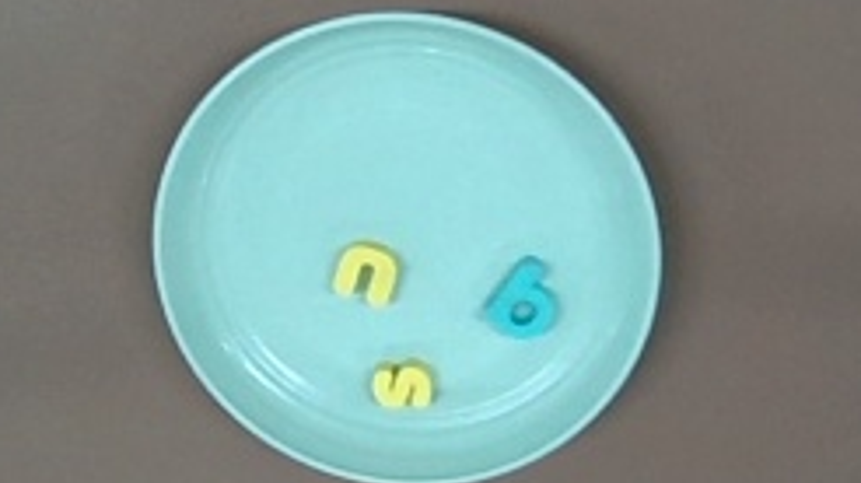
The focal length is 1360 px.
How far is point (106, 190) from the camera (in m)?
0.550
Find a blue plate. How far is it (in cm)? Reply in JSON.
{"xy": [404, 225], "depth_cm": 54.7}
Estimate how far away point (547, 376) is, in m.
0.564
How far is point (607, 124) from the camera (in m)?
0.505
